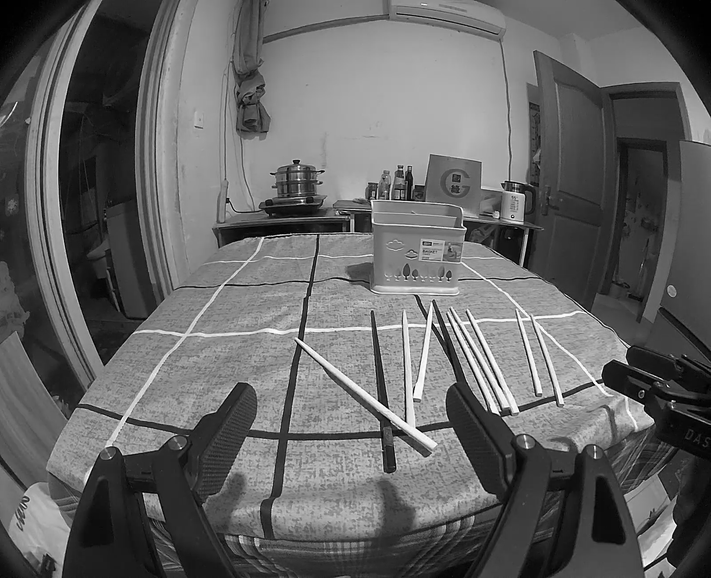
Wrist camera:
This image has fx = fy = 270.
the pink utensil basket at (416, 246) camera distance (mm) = 392
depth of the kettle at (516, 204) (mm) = 1211
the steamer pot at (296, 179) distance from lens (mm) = 1344
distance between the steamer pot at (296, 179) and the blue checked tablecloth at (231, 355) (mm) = 1322
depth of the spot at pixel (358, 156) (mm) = 1561
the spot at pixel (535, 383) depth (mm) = 225
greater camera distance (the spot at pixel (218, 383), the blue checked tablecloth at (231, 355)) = blue checked tablecloth at (231, 355)
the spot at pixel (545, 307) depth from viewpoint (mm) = 375
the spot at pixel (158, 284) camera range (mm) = 1130
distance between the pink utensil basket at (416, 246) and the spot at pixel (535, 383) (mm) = 254
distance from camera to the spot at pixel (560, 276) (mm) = 1456
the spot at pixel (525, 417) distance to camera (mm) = 193
